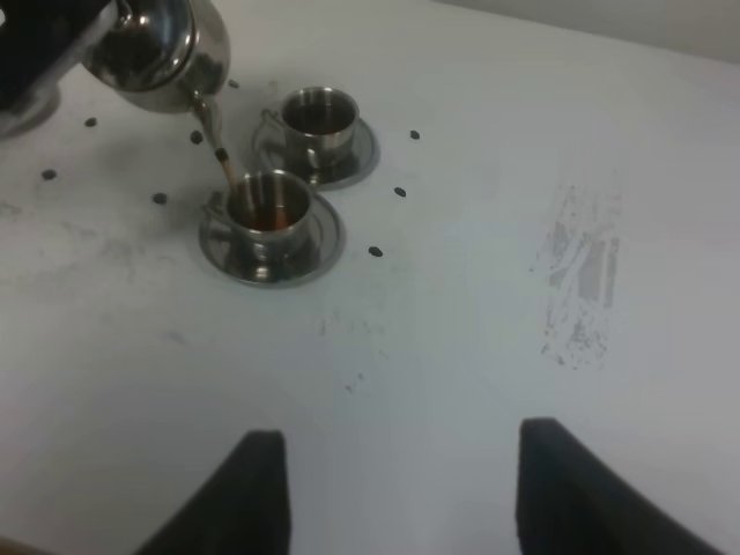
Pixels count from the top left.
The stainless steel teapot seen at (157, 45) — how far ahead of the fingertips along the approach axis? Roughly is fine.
I'd say 0.27 meters.
